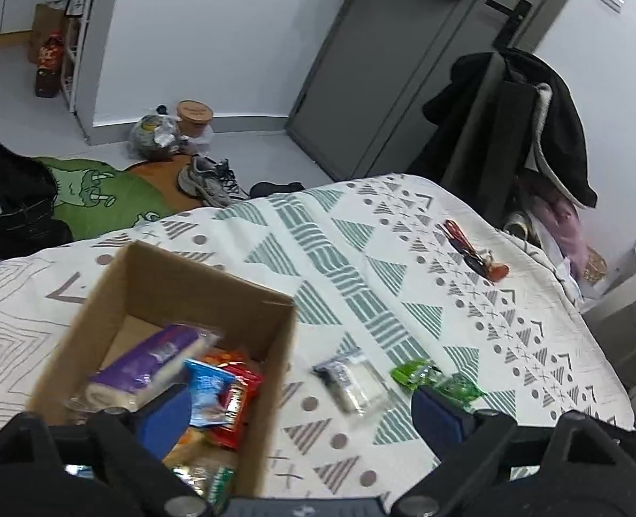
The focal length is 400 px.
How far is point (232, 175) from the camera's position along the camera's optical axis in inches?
47.86

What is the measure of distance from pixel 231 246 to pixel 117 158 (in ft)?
3.243

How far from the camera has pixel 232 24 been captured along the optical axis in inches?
48.68

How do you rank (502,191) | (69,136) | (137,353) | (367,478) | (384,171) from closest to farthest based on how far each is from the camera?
(137,353) → (367,478) → (502,191) → (69,136) → (384,171)

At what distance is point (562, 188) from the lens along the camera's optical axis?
827 millimetres

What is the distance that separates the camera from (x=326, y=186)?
67.4 centimetres

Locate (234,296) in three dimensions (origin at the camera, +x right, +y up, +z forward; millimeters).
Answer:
(-70, -32, 329)

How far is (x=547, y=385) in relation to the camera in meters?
0.542

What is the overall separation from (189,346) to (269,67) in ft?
4.830

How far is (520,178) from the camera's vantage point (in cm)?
100.3

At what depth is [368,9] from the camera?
4.558 feet

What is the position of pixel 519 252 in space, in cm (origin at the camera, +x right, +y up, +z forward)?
(41.5, 2.0, 75.0)

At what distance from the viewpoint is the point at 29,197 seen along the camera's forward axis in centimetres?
76.4

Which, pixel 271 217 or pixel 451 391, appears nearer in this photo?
pixel 451 391

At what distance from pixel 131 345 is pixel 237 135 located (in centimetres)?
145.0

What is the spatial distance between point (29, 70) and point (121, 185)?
3.419 ft

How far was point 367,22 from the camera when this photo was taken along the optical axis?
1.412 metres

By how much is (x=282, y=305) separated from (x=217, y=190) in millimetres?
918

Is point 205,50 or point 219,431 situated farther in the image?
point 205,50

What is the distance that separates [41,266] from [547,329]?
2.609 feet

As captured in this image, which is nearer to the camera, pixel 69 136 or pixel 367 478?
pixel 367 478

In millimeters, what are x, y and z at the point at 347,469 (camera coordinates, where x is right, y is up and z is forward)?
(29, -193, 330)

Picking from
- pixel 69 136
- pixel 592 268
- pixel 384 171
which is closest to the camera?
pixel 592 268
